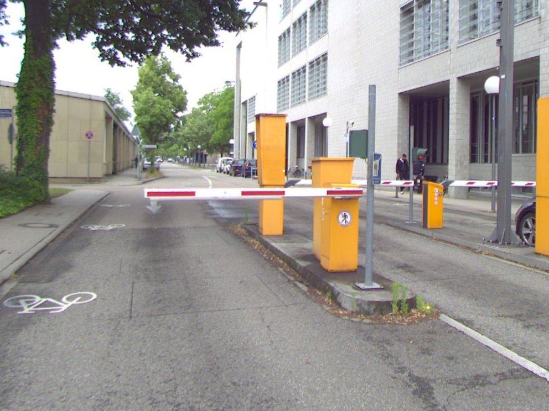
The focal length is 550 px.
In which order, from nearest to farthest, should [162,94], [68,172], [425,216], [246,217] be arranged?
[425,216]
[246,217]
[68,172]
[162,94]

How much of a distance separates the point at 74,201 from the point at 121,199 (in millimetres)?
2244

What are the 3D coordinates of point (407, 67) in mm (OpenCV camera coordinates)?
(6339, -6320, 25454)

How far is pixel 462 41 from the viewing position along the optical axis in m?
20.9

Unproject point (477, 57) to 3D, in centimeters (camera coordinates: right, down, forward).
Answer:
(763, -536, 1986)

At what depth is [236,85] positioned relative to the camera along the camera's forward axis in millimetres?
78472

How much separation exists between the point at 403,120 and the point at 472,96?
3.47 m

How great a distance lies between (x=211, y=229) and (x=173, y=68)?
40667 mm

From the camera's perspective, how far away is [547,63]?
53.3ft

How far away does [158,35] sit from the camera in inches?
813

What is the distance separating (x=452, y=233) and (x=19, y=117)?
40.3 ft

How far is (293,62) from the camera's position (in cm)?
4615

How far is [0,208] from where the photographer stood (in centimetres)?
1282

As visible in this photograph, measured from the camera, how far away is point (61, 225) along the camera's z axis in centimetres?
1167

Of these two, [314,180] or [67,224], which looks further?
[67,224]

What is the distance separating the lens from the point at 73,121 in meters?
33.0

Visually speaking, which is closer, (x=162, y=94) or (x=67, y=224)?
(x=67, y=224)

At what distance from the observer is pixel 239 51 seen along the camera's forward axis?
257 ft

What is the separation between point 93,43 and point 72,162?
12.8 m

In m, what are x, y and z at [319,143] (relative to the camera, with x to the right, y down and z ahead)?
(3.99, -5.27, 48.11)

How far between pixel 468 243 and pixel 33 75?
12.7 metres

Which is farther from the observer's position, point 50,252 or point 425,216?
point 425,216

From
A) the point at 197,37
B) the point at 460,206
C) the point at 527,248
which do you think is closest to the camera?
the point at 527,248
